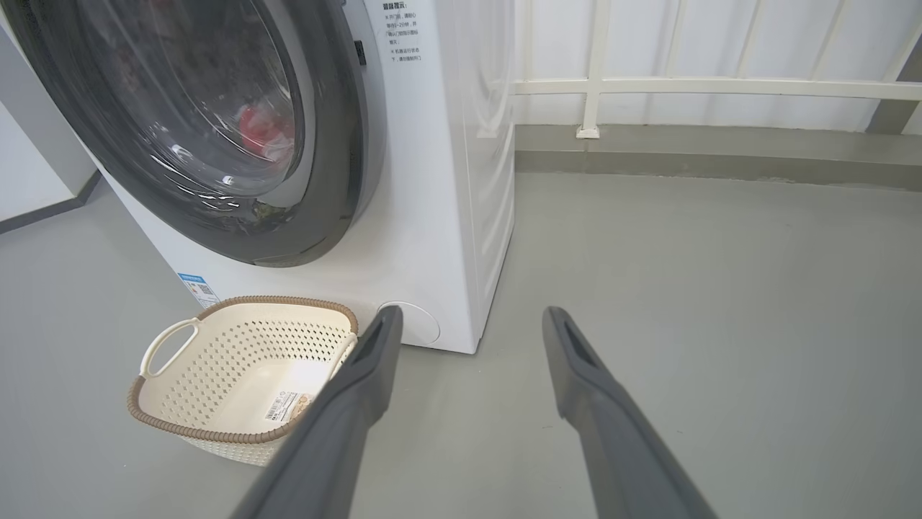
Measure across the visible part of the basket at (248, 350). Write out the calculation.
Actual span ≈ 23.1 cm
Edges: (183, 438), (289, 297)
Span in pixels = √((289 - 183)² + (438 - 297)²) = 176 px
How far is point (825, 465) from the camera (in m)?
0.40
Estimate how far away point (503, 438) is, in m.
0.48
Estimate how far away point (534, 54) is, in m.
0.99
